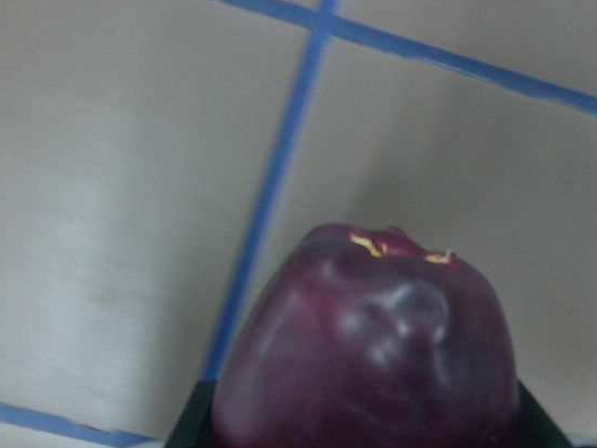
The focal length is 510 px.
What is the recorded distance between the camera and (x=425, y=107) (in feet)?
0.861

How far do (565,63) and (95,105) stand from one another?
0.799 ft

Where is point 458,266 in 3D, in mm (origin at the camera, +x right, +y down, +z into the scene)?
(57, 15, 177)

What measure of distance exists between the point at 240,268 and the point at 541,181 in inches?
6.62

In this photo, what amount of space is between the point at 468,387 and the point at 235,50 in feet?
0.633

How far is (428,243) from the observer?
271 mm

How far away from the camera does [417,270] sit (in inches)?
6.25

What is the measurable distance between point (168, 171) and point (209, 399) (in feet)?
0.492

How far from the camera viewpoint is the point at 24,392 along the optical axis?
0.274 m

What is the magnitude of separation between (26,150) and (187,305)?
0.113 meters

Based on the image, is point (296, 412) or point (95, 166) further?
point (95, 166)

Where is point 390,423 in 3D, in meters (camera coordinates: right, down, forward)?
(0.025, 0.054, 0.137)

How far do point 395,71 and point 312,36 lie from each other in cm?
4.6

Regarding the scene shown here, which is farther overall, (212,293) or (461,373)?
(212,293)

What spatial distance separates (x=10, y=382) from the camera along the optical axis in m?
0.273

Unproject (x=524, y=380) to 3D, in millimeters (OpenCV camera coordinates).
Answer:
(126, 88, 281)

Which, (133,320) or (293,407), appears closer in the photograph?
(293,407)

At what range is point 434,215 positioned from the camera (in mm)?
269

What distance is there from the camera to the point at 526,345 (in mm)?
278

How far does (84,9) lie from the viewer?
25.2cm

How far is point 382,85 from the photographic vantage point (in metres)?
0.260
